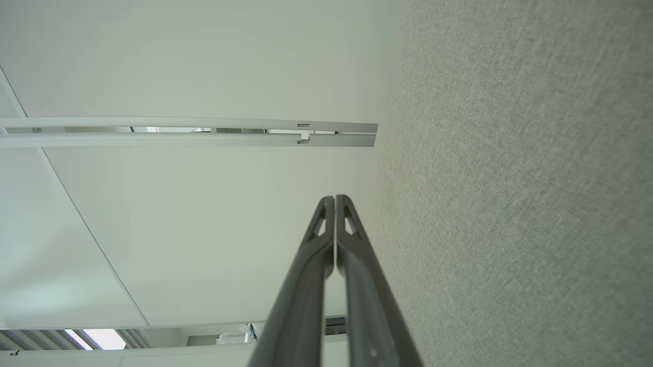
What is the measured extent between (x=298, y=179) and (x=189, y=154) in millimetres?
341

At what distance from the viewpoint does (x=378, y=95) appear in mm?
711

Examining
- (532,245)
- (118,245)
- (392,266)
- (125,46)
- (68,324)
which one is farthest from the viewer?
(68,324)

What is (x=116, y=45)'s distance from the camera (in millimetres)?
588

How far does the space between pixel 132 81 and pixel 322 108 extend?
50.1cm

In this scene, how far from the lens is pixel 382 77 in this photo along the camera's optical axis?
2.243 ft

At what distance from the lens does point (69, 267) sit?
950 mm

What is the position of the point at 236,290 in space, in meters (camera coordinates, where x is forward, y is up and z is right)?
(1.120, -0.475, -0.400)

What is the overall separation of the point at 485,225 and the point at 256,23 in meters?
0.652

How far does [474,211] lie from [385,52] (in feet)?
1.943

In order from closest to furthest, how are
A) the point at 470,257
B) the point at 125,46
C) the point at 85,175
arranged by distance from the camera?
the point at 470,257 → the point at 125,46 → the point at 85,175

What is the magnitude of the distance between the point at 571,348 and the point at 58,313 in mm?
1770

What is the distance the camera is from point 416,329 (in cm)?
26.4

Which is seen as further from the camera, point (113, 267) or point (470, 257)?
point (113, 267)

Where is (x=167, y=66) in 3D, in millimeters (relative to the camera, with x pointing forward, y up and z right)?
(626, 299, -403)

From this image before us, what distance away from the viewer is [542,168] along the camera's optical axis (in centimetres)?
13.2

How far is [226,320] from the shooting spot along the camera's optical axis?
4.022ft

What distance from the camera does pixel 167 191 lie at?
2.696 ft

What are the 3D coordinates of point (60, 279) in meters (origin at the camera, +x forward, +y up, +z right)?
(0.985, -0.392, -1.096)

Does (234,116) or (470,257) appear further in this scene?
(234,116)

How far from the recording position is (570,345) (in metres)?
0.118

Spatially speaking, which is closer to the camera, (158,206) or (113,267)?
(158,206)

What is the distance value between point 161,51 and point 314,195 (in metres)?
0.588
